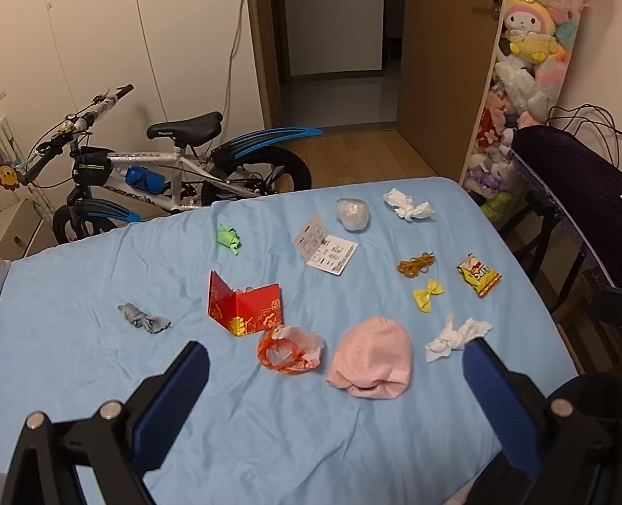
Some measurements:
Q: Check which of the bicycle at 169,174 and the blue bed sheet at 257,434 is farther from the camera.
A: bicycle
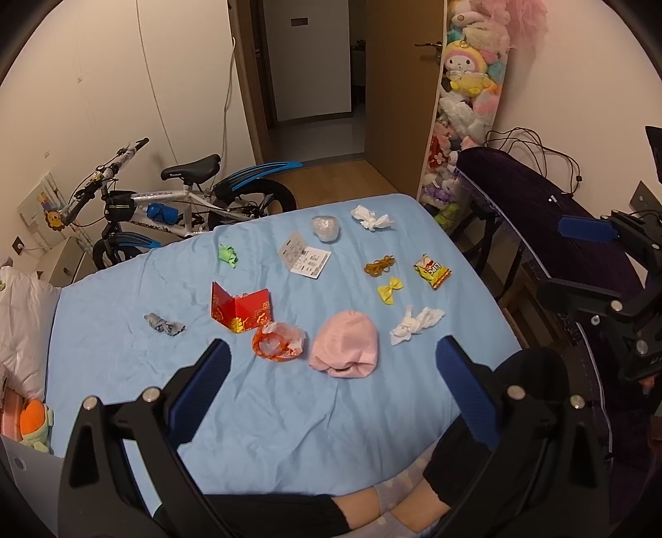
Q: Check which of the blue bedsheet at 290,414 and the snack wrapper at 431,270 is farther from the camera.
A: snack wrapper
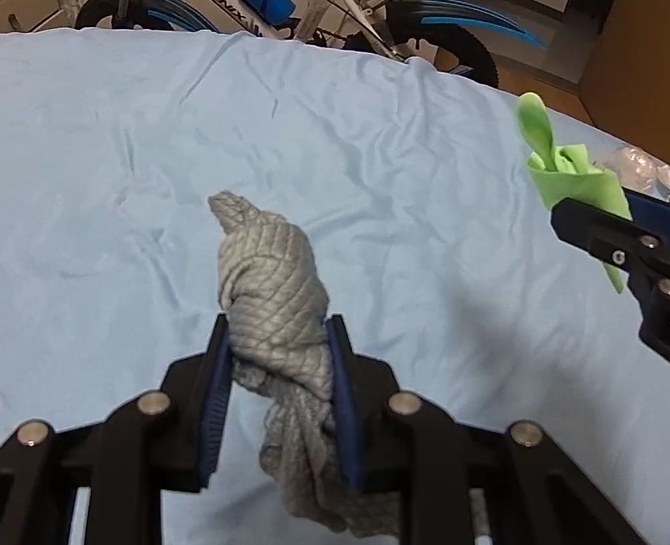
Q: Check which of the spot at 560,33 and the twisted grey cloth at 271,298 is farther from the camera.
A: spot at 560,33
